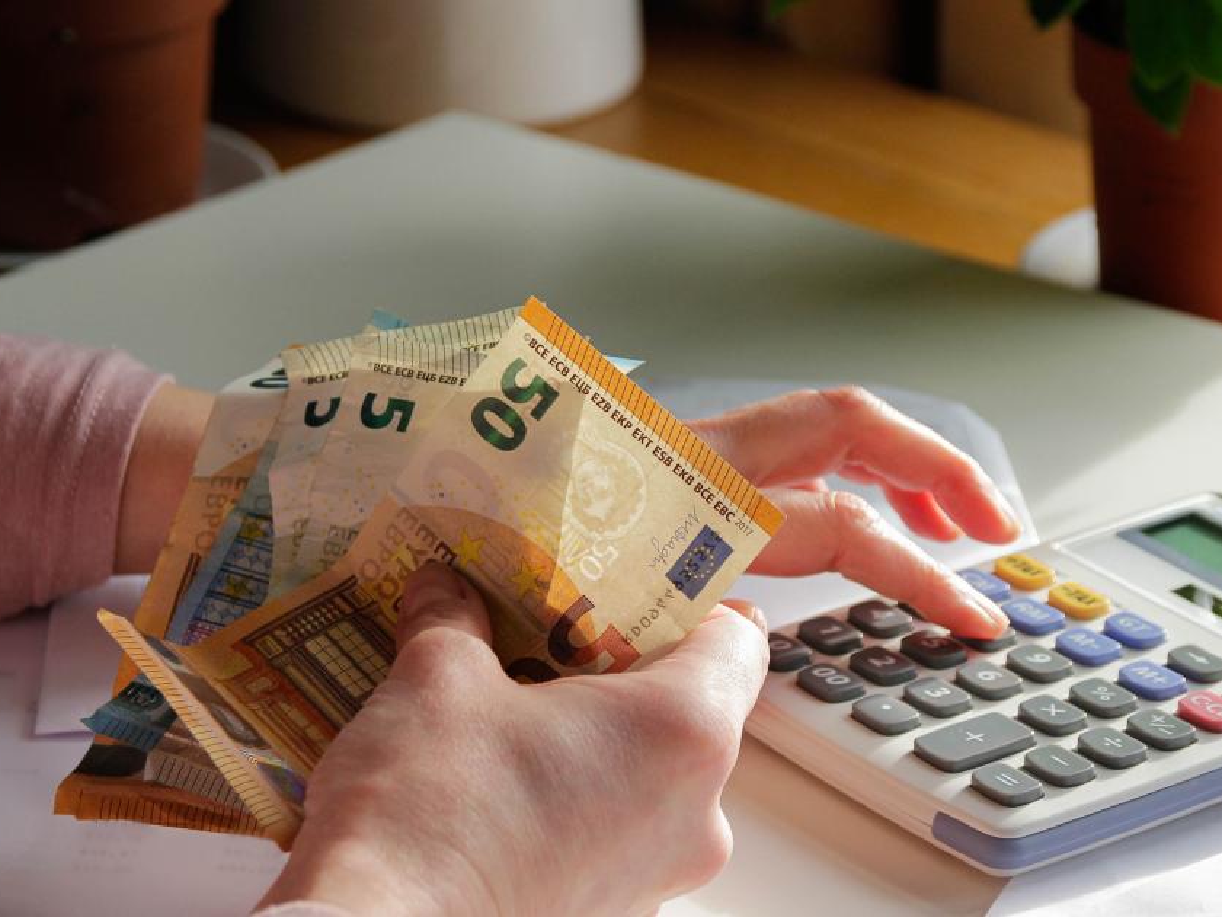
How far apart, point to point, are the 50 euro banknote seen at x=515, y=530 and the calculator seen at x=1119, y=683?
A: 8 cm
B: 14 cm
B: 14 cm

Give me the depth of the 50 euro banknote seen at x=515, y=530.
A: 313 cm
B: 184 cm
C: 64 cm
D: 108 cm
C: 64 cm

Is pixel x=109, y=185 nearer the camera than the calculator, or is it the reverse?
A: the calculator
B: pixel x=109, y=185
A: the calculator

How far off is pixel x=661, y=786 from whoever took this picture?
A: 59 cm
B: 23 cm
C: 37 cm
D: 96 cm
A: 59 cm

How far away from the viewer does the calculator keypad seen at x=1004, y=671 sit?
A: 144 cm
B: 66 cm
B: 66 cm

Where along the depth axis is pixel x=392, y=191, counting from the camera?
A: 100 cm
B: 62 cm
A: 100 cm

Camera distance of pixel x=1216, y=628?
A: 115 cm
B: 324 cm
C: 69 cm
D: 193 cm
C: 69 cm

Tell me how far it is between the calculator keypad seen at x=1004, y=671 and pixel x=661, y=786.
A: 24 cm
B: 16 cm
C: 10 cm
D: 7 cm
C: 10 cm

